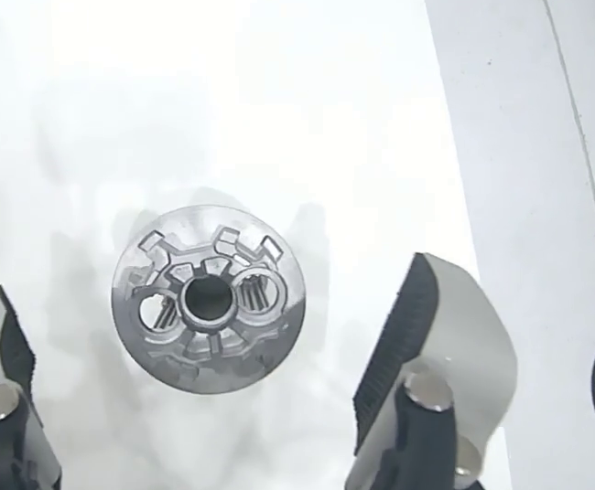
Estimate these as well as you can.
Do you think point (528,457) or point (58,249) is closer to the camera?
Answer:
point (58,249)
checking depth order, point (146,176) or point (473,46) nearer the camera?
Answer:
point (146,176)
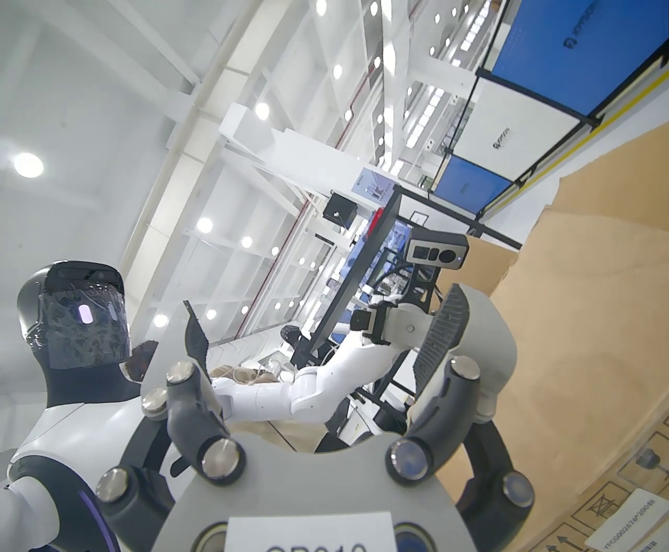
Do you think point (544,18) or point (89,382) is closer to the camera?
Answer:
point (89,382)
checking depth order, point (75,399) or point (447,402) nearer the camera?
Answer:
point (447,402)
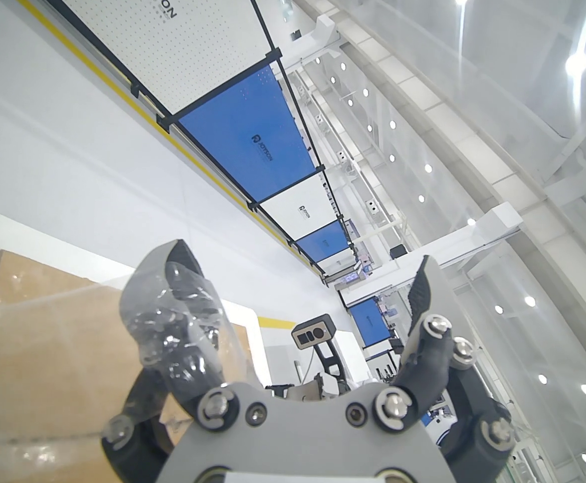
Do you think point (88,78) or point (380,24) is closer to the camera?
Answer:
point (88,78)
